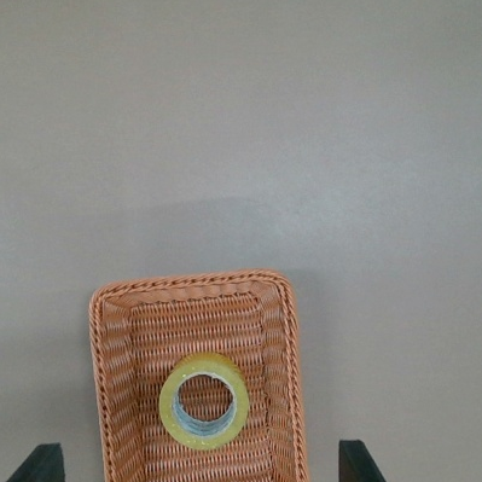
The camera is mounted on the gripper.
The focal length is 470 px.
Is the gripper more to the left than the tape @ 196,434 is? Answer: no
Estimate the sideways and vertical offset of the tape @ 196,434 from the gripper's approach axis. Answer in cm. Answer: Go 3.0 cm to the left and 17.9 cm down.
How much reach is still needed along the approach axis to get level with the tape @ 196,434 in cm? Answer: It's 39.7 cm.
